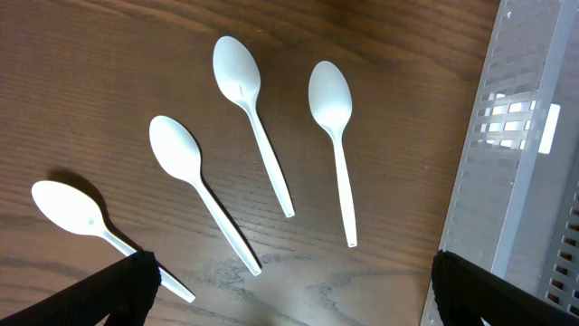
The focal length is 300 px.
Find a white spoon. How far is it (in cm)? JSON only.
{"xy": [175, 148], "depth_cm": 26.0}
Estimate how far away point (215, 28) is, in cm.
25.5
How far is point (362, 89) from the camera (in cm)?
26.3
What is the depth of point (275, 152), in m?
0.266
